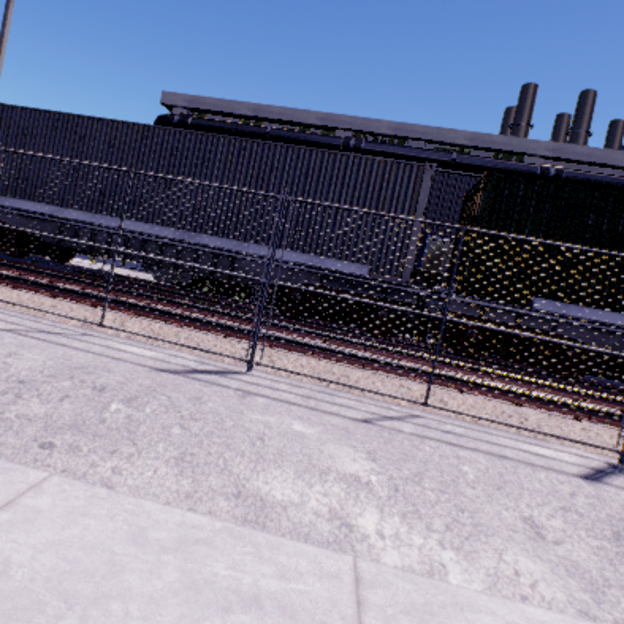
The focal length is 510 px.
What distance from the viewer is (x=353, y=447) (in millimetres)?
4231

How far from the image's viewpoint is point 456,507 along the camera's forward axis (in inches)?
146

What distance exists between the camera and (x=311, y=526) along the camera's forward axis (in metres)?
3.24

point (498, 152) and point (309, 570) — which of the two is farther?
point (498, 152)

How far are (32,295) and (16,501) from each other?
652cm

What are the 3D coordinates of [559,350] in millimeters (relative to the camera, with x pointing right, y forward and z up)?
(4976, 10966, -759)

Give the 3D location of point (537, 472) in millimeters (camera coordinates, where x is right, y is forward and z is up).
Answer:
(1970, 4804, -1415)

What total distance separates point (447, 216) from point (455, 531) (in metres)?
18.3

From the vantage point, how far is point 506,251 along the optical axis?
36.1 ft

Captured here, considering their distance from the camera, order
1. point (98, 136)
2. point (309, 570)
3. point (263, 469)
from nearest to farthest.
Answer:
point (309, 570)
point (263, 469)
point (98, 136)

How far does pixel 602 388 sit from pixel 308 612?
11034 mm

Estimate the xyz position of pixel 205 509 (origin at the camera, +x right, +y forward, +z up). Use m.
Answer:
(-0.69, 3.20, -1.24)

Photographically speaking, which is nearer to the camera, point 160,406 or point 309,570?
point 309,570

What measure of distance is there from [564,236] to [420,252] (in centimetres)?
984

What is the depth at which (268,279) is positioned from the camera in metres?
6.10

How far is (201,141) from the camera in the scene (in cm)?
1173

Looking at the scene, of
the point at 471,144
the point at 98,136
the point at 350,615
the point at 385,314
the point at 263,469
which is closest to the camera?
the point at 350,615

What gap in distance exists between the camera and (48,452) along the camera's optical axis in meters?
3.38

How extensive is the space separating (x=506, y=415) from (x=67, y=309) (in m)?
6.10

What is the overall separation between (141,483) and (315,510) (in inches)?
45.5

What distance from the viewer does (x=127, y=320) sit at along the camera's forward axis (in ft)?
23.6

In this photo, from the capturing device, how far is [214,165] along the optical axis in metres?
11.7

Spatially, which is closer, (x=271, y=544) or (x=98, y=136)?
(x=271, y=544)
